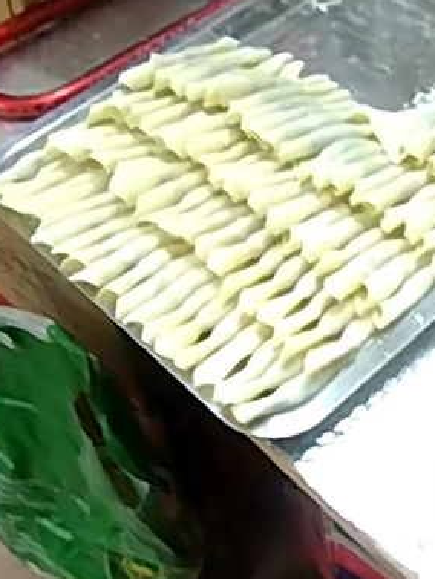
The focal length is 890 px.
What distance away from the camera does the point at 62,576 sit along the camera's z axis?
3.239 ft

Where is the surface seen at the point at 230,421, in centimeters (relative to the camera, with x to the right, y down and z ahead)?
(0.7, 6.6, 43.8)

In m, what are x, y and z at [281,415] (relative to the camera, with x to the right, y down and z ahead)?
(0.032, 0.063, 0.441)

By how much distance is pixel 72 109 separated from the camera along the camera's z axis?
1.997ft

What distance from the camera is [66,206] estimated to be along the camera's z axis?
53.7cm

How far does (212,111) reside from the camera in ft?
1.901

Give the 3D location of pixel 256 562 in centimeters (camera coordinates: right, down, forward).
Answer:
(5.2, 36.0, 115.6)

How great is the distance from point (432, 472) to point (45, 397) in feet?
1.529

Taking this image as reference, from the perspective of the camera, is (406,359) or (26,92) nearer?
(406,359)

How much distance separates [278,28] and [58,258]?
0.281 m

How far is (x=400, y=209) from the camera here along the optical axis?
1.634 ft

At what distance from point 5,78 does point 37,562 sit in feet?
1.835

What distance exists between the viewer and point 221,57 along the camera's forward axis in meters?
0.625

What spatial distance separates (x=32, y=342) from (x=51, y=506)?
0.241 m

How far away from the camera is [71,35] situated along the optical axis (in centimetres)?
69.2

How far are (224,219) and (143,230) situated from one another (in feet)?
0.159

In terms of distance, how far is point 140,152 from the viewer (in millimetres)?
560

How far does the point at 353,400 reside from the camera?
455 mm

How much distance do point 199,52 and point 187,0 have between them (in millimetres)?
121
